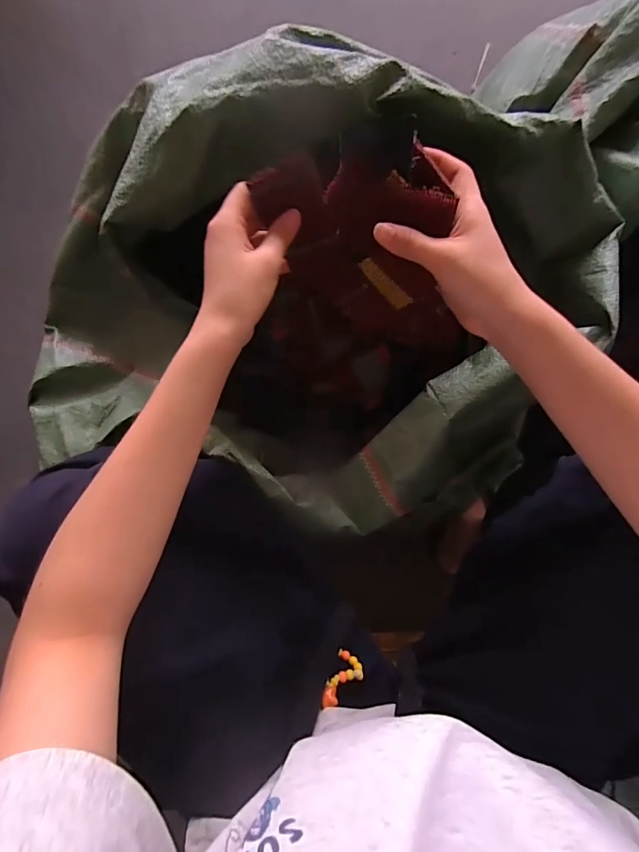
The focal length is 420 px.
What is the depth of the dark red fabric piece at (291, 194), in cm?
33.1
